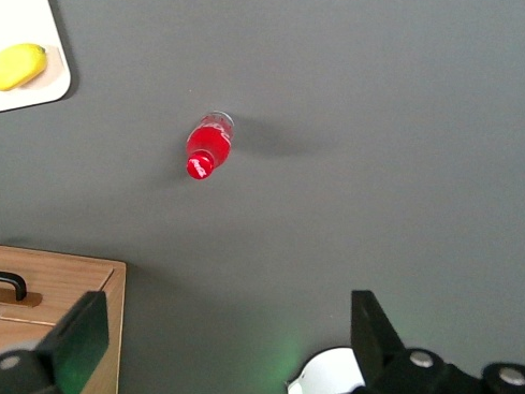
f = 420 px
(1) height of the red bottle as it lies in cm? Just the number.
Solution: 18.2
